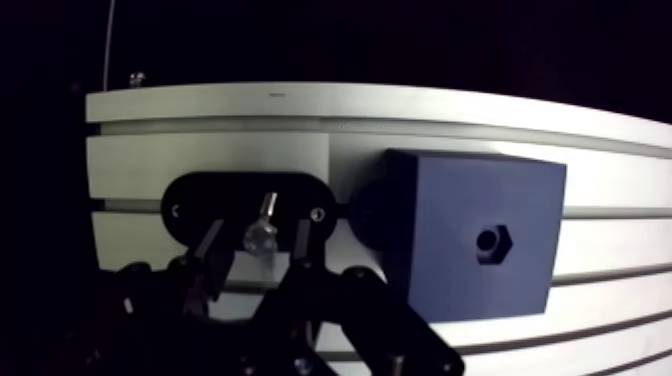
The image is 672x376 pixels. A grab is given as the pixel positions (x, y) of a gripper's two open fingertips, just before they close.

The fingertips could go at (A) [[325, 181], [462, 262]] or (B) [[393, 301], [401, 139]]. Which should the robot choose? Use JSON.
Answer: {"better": "B", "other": "finger_hits_object"}

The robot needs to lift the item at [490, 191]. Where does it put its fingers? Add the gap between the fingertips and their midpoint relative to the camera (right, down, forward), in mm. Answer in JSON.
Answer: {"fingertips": [[410, 309], [420, 137]], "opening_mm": 88, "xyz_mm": [42, 14, 185]}

